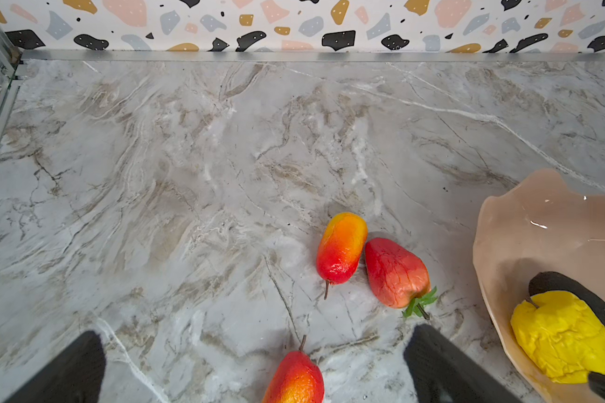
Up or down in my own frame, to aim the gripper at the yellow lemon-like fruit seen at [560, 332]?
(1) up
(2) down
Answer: 2
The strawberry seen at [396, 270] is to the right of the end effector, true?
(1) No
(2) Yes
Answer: 2
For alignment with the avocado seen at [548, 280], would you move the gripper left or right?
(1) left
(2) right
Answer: 2
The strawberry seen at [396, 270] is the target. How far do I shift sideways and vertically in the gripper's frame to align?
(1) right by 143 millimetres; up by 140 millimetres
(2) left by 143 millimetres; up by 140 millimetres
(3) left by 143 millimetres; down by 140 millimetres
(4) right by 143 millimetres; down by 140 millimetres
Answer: 4
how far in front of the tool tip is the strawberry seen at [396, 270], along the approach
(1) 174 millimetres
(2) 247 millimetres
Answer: 1
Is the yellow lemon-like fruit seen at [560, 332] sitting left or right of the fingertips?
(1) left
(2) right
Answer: 2
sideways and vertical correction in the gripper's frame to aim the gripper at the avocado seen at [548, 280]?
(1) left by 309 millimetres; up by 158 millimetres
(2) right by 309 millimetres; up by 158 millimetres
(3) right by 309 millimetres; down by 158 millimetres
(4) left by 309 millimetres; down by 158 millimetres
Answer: 3
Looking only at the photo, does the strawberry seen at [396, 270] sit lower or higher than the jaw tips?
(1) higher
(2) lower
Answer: 1
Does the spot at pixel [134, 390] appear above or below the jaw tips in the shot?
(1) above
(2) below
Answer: 2
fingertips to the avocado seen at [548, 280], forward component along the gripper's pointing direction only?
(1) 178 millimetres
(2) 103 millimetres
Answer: 1
